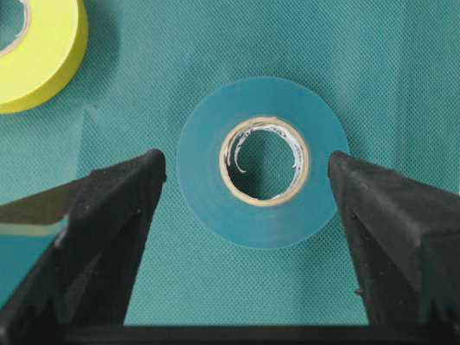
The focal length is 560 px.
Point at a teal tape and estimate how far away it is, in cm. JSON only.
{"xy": [246, 224], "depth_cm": 22.6}
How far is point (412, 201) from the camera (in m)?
0.107
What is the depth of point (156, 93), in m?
0.247
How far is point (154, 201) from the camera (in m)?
0.144
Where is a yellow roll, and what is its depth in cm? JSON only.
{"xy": [29, 72], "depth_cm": 22.5}
